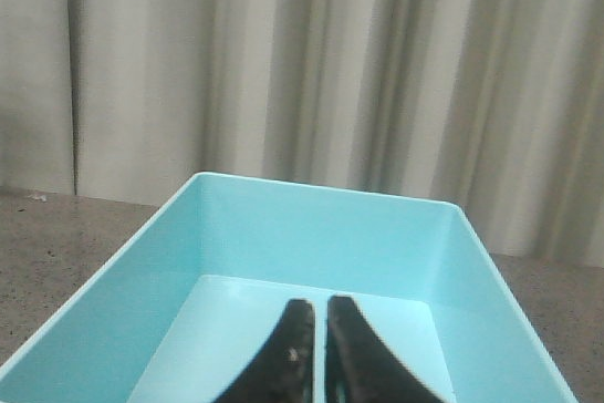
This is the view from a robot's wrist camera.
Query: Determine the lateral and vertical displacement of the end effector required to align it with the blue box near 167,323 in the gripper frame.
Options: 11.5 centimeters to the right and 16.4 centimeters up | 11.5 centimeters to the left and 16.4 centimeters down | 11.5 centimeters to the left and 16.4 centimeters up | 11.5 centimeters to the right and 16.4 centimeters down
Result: 11.5 centimeters to the left and 16.4 centimeters down
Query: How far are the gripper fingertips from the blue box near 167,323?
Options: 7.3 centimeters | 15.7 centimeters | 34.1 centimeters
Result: 34.1 centimeters
